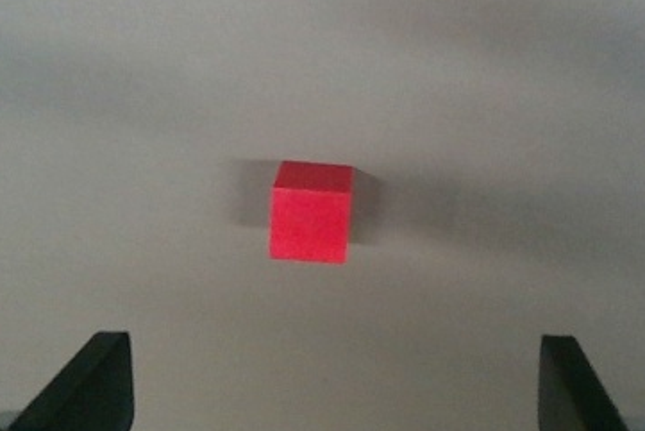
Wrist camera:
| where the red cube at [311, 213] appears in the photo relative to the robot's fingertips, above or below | above |
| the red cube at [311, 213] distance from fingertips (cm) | 13.2 |
